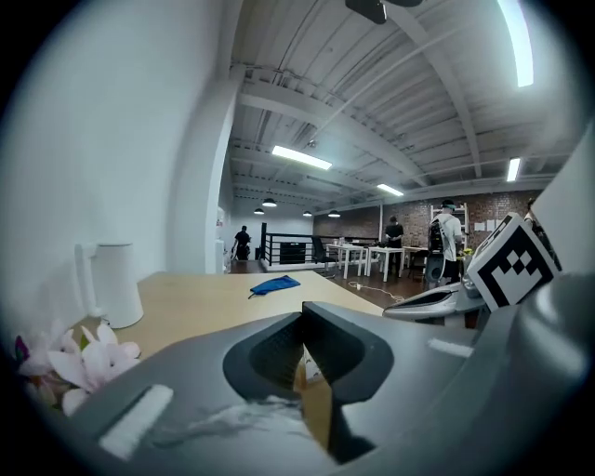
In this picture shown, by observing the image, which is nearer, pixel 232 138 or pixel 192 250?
pixel 192 250

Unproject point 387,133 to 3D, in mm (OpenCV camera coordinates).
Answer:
(1620, -1862, 2010)

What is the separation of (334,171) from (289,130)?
6.760 ft

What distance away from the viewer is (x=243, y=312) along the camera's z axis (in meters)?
0.406

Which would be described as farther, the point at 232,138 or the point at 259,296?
the point at 232,138

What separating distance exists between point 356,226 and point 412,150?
10.322 feet

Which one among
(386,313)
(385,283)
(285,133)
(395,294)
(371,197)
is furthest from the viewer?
(371,197)

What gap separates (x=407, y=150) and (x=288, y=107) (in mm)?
2660

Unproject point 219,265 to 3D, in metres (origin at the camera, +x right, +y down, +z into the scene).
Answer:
(-1.056, 0.418, 1.697)

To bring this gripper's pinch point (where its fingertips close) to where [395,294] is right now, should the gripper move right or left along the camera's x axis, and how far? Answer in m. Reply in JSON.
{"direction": "right", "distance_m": 1.707}

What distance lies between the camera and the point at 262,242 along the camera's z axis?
4284 millimetres

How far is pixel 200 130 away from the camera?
862mm

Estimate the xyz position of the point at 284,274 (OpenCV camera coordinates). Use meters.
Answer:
(-0.091, 0.257, 0.862)

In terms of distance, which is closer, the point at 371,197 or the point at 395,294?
the point at 395,294

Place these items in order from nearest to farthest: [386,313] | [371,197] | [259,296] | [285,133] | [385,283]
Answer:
[386,313] < [259,296] < [285,133] < [385,283] < [371,197]

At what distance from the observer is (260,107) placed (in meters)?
1.390

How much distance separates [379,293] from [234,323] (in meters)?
2.598

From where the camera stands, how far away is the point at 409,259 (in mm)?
3926

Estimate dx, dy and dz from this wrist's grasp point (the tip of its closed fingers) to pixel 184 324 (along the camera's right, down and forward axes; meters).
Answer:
(-0.324, 0.198, 0.172)

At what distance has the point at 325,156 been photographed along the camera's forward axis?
3.212 metres

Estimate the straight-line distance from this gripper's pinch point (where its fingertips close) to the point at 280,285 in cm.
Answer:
58.6

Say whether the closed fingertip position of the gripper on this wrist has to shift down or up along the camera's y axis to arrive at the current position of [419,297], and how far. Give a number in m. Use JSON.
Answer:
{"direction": "down", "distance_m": 0.036}

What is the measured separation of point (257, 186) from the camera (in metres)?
4.723

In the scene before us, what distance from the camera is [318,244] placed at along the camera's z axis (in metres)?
3.199

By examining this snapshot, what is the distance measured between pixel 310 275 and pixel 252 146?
3.210m

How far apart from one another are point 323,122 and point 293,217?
3.717 metres

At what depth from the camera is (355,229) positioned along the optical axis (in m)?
5.005
